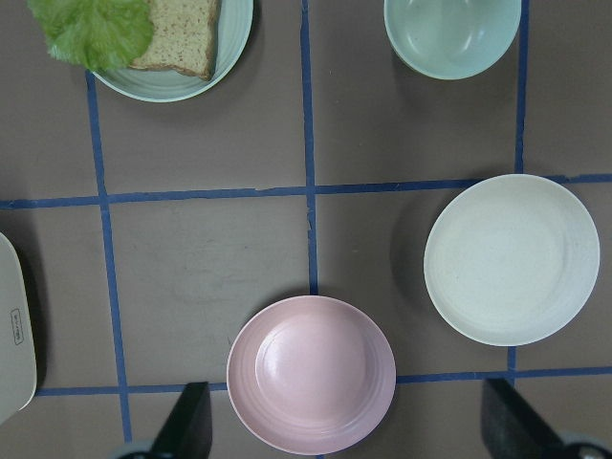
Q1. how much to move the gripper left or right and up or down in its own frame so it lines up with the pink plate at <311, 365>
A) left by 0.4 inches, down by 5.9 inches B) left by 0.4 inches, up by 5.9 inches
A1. A

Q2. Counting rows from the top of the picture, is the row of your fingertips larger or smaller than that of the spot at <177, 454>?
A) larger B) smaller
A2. B

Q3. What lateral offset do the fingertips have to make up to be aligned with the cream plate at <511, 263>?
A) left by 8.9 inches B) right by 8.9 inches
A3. B

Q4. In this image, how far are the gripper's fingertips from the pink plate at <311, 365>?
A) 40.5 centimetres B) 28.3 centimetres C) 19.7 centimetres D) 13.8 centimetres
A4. A

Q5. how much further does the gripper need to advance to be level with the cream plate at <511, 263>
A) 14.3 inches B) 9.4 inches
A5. A

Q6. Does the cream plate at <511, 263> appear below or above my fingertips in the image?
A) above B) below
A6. A

